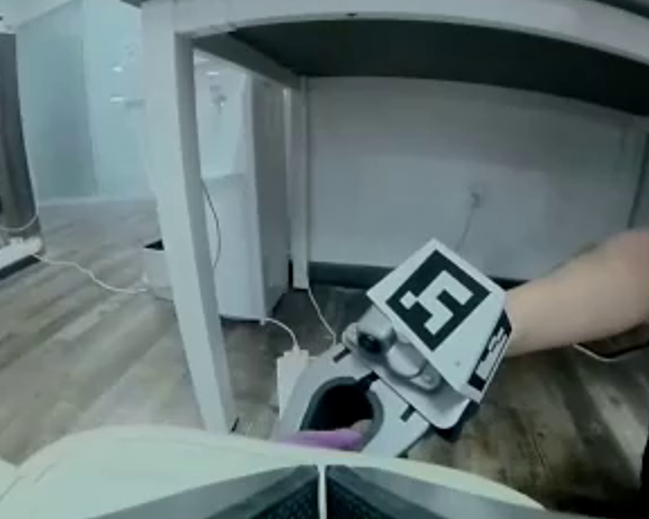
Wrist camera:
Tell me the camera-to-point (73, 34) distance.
approximately 2898 mm
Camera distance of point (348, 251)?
approximately 1235 mm
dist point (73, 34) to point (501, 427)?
approximately 4758 mm
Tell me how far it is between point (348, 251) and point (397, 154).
approximately 376 mm
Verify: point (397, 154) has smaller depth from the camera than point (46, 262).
yes
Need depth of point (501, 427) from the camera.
approximately 626 mm
